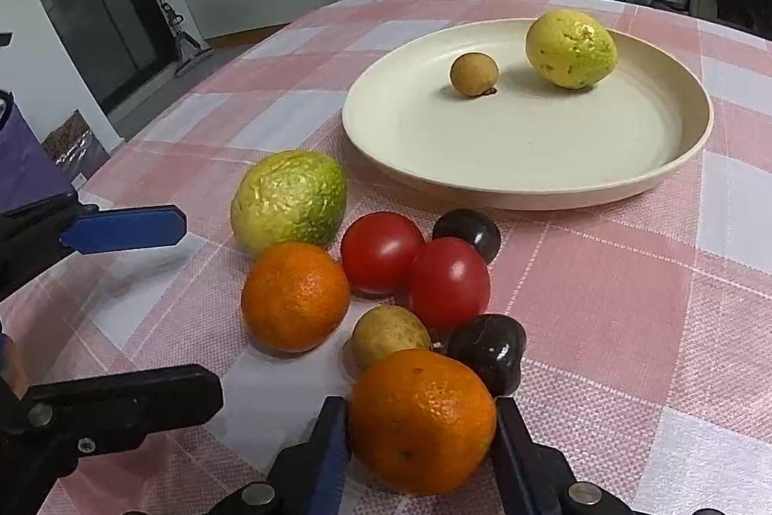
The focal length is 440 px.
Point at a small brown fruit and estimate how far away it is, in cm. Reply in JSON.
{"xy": [388, 337], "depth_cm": 13.1}
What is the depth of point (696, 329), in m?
0.136
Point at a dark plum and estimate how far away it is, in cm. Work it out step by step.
Position in the image: (488, 351)
Opposite edges: (466, 324), (521, 372)
Apparent size = sqrt((521 - 466)^2 + (372 - 324)^2) = 73 px
Actual size: about 2.2 cm
Depth = focal length * actual size / apparent size = 440 * 2.2 / 73 = 13.3 cm
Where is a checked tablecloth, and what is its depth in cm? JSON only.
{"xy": [755, 383], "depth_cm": 11.8}
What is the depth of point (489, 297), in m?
0.144
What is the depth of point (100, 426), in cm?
8.0
